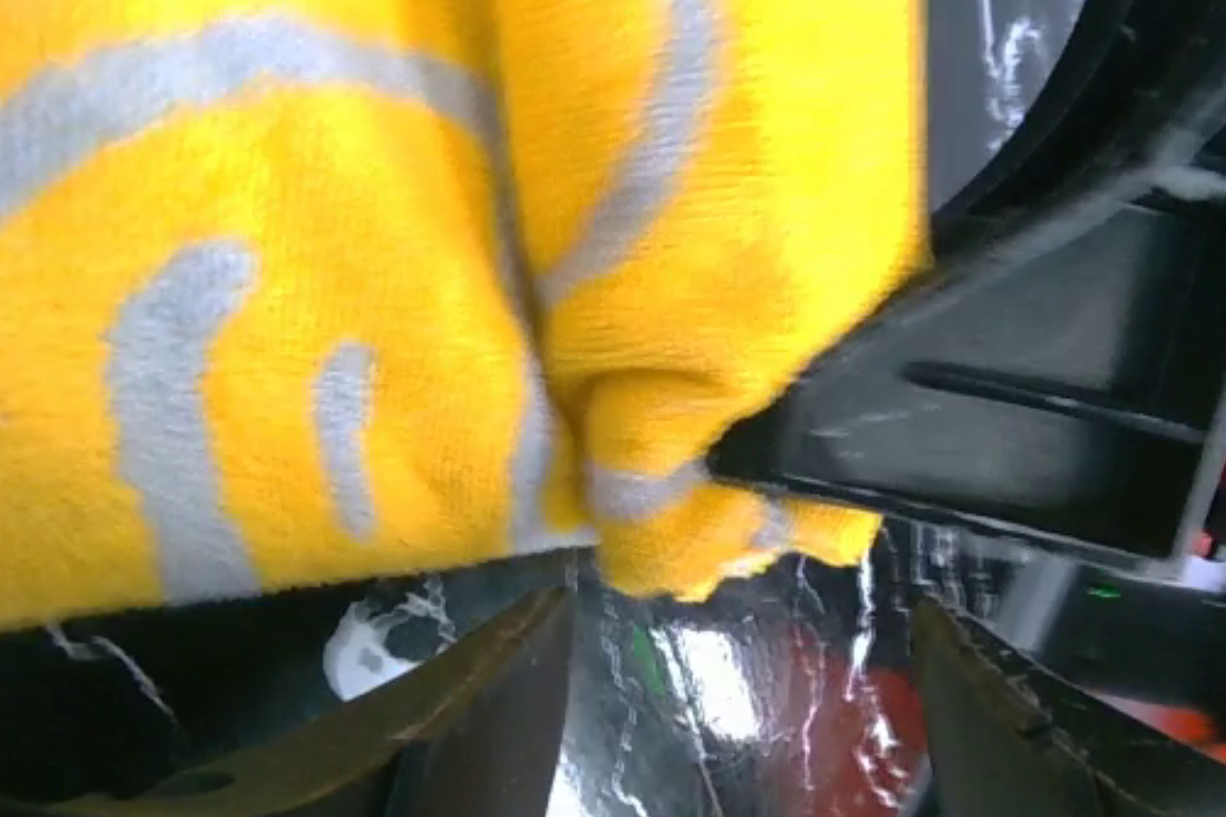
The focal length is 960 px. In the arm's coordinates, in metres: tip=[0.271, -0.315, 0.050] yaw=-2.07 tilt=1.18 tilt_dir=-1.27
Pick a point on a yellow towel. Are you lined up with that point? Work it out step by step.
Yellow towel: pixel (400, 226)
Going straight down, the gripper lands at: (631, 602)
Offset right in the image: about -0.044 m
Offset up in the image: about 0.056 m
Image right, in the arm's axes = (cos(yaw), sin(yaw)) = (cos(-2.07), sin(-2.07)) = (-0.479, -0.878)
Image up, in the arm's axes = (-sin(yaw), cos(yaw)) = (0.878, -0.479)
Move = offset right * image right + offset up * image up = -0.044 * (-0.479, -0.878) + 0.056 * (0.878, -0.479) = (0.070, 0.012) m
Goal = tip + move = (0.271, -0.315) + (0.070, 0.012) = (0.341, -0.303) m
Distance to move = sqrt(0.070^2 + 0.012^2) = 0.071 m
Lined up (within 0.02 m)? 0.071 >= 0.02, so no
